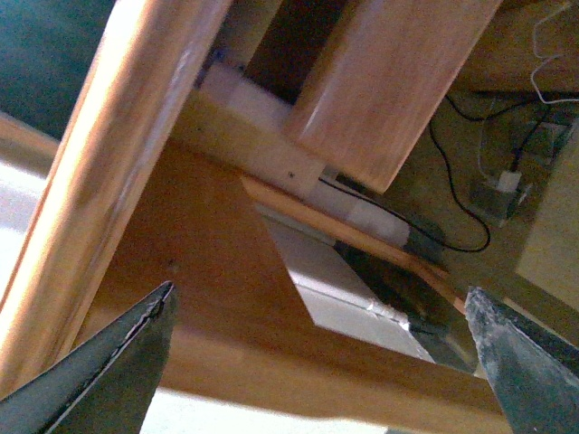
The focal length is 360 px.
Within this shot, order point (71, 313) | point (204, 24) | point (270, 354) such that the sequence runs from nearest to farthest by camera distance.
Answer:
point (204, 24), point (71, 313), point (270, 354)

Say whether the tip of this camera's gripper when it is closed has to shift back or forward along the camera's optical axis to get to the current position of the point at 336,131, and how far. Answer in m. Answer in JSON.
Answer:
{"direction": "forward", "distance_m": 0.025}

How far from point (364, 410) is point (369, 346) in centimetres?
4.5

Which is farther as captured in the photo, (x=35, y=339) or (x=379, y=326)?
(x=379, y=326)

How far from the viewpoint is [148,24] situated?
0.09 meters

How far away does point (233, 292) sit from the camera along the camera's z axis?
0.730 ft

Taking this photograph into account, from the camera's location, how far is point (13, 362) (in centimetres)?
11.5

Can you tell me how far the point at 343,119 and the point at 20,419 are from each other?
11.4cm

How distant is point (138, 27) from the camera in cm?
9.3

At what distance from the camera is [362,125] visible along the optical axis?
12.7cm

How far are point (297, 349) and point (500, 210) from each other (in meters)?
0.74

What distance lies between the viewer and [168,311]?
0.09 metres

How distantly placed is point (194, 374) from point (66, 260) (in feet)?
0.30

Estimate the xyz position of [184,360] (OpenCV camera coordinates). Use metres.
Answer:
(-0.049, 0.065, 0.168)

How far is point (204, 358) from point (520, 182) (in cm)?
81.6

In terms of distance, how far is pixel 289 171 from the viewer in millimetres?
682

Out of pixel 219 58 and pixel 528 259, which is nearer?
pixel 219 58

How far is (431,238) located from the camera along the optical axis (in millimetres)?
867

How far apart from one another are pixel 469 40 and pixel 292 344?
0.17m

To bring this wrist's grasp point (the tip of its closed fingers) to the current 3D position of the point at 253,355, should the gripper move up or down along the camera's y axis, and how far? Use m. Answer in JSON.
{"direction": "down", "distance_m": 0.046}

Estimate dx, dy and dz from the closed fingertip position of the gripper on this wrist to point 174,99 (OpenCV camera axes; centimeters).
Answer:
(-4.3, -5.7, 0.4)

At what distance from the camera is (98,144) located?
100mm

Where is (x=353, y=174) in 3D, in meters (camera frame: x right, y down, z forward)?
(0.024, -0.018, 0.135)

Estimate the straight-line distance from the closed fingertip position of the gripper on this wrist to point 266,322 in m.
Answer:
0.12

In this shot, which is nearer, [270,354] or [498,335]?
[498,335]

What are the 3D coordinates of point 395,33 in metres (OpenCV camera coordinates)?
(0.035, -0.062, 0.118)

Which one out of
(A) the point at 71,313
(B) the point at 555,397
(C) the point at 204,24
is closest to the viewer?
(B) the point at 555,397
